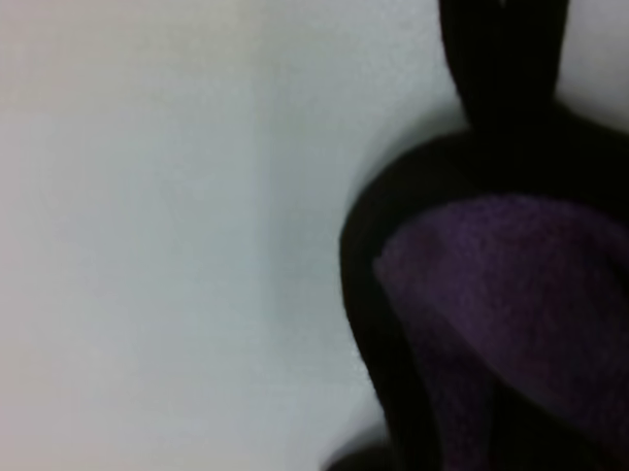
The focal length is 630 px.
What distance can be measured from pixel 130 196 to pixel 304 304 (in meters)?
0.041

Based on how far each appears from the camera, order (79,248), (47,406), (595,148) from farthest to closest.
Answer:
(47,406) → (79,248) → (595,148)

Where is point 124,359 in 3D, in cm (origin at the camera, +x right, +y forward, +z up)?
(-4.3, 14.3, -2.8)

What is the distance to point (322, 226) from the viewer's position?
0.120 meters

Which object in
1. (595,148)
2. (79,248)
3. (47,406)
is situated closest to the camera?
(595,148)

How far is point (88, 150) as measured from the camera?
119 mm

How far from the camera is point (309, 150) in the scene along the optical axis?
114 millimetres

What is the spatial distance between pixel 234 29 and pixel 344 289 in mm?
52

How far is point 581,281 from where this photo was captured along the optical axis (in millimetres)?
110

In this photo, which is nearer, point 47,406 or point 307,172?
point 307,172

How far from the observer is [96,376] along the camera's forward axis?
0.480 ft

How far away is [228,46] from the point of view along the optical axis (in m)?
0.107

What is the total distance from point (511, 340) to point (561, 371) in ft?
0.034

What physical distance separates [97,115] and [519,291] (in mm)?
83

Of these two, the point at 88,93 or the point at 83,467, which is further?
the point at 83,467

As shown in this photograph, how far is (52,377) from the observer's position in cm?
14.9

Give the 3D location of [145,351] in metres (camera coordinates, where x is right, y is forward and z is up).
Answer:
(-0.038, 0.141, -0.026)

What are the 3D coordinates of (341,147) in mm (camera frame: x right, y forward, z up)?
(5, 113, 16)

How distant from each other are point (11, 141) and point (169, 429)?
0.246 feet

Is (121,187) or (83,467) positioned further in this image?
(83,467)

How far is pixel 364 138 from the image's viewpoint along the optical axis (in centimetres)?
11.2

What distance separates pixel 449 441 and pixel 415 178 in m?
0.053

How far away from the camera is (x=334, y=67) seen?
10.6cm
